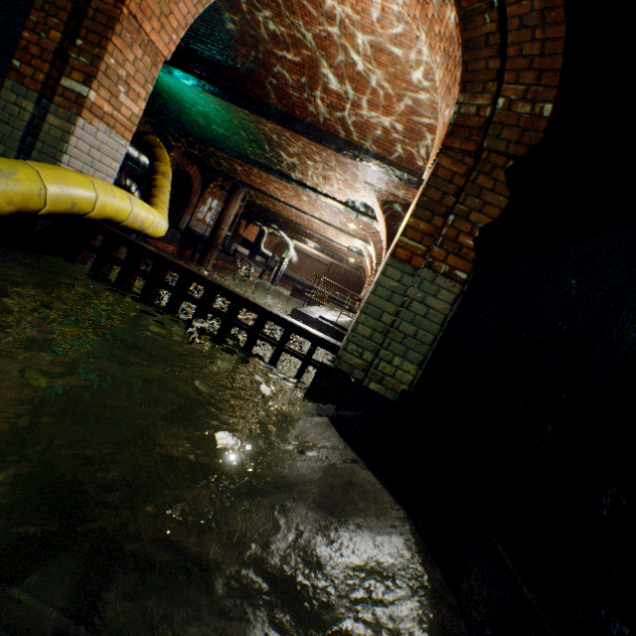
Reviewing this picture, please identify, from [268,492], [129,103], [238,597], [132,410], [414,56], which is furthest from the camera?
[414,56]

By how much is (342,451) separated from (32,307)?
266 centimetres

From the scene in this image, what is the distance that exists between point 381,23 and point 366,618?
628cm

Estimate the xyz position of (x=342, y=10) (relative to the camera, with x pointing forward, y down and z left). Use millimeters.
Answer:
(4652, -4500, -356)

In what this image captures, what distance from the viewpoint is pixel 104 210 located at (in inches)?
128

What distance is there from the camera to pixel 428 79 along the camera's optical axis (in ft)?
17.0

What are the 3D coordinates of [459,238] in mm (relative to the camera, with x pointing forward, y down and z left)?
(2559, -636, -1139)

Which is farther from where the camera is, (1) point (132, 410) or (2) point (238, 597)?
(1) point (132, 410)

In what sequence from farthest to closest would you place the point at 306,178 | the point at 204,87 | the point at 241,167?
the point at 241,167
the point at 306,178
the point at 204,87

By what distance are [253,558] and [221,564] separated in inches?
4.3

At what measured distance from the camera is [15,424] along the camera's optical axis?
1.43 m

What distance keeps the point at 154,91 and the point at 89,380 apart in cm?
1393

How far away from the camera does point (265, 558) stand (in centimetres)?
109

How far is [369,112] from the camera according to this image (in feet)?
21.7

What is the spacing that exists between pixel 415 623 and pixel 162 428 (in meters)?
1.37

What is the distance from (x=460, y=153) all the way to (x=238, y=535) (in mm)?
3037

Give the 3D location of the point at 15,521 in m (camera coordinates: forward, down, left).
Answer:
(0.95, 0.61, 0.90)

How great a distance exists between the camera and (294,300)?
36.0m

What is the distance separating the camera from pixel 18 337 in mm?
2064

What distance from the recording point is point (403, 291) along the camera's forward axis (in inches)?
109

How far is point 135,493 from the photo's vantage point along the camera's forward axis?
1.22 meters

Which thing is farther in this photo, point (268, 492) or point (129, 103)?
point (129, 103)
